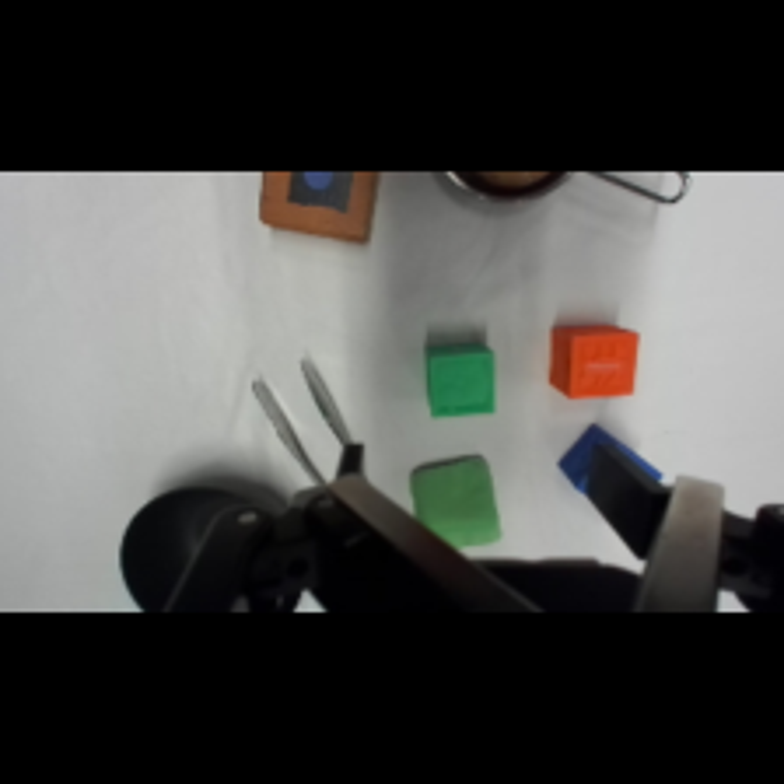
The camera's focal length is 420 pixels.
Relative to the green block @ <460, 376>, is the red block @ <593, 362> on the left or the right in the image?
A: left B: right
B: right
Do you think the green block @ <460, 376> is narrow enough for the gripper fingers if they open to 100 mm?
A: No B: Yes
B: Yes
